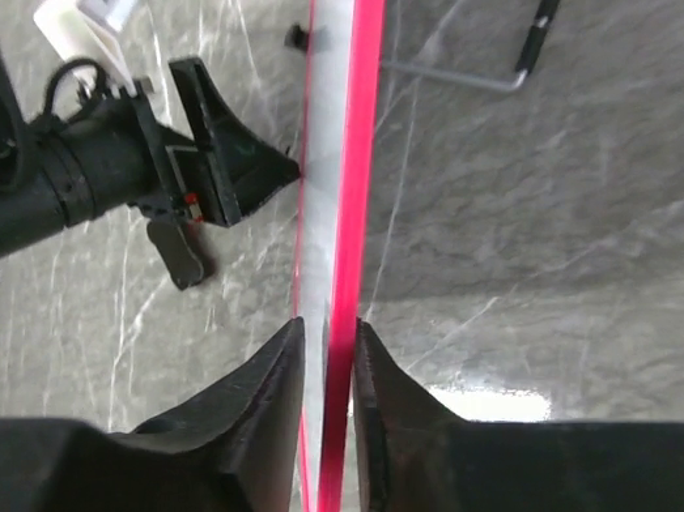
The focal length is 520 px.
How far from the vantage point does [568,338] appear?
298 mm

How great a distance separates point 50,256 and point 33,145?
40.1 cm

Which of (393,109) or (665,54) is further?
(393,109)

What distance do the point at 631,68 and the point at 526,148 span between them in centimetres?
6.7

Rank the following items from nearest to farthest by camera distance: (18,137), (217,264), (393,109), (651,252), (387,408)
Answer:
(387,408), (18,137), (651,252), (393,109), (217,264)

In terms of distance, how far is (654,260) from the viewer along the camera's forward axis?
0.897 ft

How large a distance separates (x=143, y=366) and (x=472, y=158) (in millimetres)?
387

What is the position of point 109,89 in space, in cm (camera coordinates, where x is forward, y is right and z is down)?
(30.5, -13.8, -9.9)

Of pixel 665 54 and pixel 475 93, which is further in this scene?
pixel 475 93

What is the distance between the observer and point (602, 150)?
0.938 ft

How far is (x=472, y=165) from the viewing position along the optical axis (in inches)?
12.88

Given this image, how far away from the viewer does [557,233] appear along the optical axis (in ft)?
0.985

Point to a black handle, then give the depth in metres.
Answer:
(531, 37), 0.301 metres

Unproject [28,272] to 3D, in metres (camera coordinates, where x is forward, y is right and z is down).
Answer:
(0.644, -0.396, 0.021)

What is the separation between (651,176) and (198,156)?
25.5 cm

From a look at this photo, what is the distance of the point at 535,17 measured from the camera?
30.2 centimetres

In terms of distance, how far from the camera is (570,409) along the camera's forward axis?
0.298 m

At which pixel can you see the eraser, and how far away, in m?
[185, 250], 0.447 m

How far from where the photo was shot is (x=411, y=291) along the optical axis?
0.353 m
